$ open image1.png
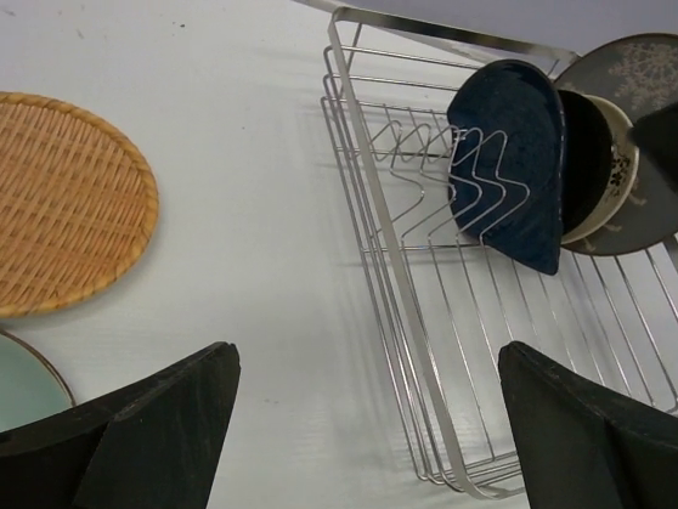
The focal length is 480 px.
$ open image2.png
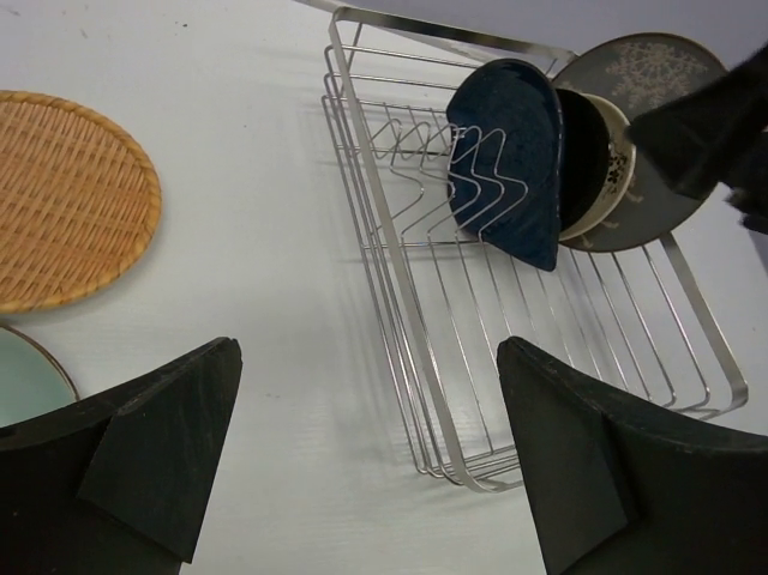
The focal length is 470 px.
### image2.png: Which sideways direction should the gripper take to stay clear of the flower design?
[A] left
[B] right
A

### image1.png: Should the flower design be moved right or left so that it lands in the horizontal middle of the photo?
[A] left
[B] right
A

